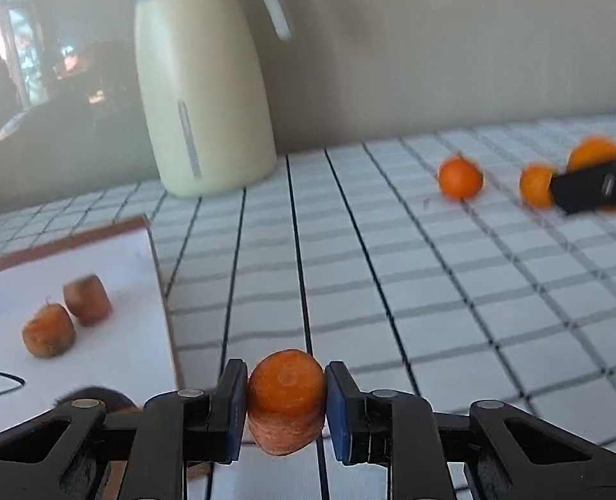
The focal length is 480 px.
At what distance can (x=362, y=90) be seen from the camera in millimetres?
602

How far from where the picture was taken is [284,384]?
0.128 meters

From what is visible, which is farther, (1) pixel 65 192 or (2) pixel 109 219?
(1) pixel 65 192

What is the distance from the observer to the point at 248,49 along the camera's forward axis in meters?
0.475

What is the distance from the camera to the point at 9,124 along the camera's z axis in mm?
582

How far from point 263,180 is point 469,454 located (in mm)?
458

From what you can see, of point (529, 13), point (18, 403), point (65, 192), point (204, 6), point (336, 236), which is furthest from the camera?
point (65, 192)

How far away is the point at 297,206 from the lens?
44.3 cm

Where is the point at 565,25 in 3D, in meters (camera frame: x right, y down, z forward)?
(0.375, -0.323, 0.569)

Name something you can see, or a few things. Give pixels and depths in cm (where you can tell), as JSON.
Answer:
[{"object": "carrot chunk", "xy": [286, 400], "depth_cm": 12.6}, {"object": "box", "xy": [158, 277]}]

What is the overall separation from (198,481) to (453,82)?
583mm

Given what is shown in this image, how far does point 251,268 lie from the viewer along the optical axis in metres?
0.350

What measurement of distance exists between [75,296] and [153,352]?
7.5 cm

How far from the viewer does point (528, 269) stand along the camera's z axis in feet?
0.954

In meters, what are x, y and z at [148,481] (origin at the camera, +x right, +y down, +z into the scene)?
(-0.025, 0.036, 0.067)

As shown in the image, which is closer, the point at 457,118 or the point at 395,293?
the point at 395,293

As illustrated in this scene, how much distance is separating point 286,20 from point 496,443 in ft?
1.511

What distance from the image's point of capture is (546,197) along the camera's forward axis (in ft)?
1.159
